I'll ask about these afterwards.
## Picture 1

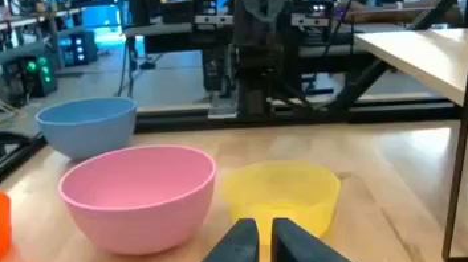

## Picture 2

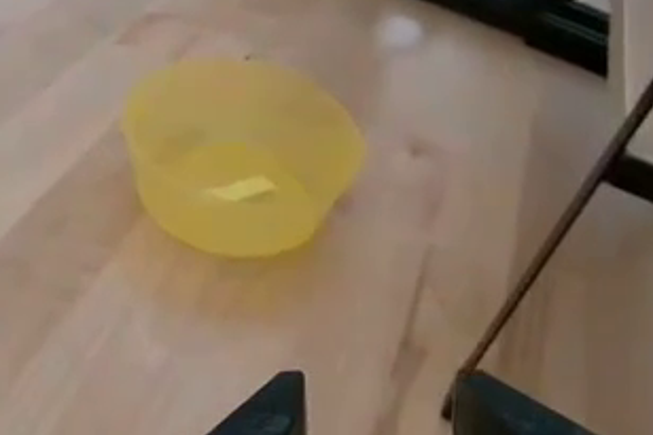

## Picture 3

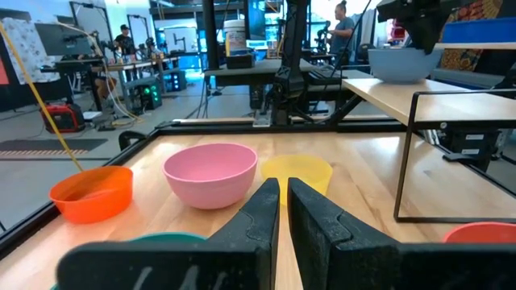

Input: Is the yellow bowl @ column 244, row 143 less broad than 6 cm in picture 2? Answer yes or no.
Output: No.
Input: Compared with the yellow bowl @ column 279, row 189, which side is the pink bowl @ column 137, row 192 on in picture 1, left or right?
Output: Left.
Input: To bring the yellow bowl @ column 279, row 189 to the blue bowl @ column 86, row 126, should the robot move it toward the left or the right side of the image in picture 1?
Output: Left.
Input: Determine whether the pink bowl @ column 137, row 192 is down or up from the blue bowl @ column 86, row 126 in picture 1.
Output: Down.
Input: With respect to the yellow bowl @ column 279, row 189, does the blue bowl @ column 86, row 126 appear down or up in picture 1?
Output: Up.
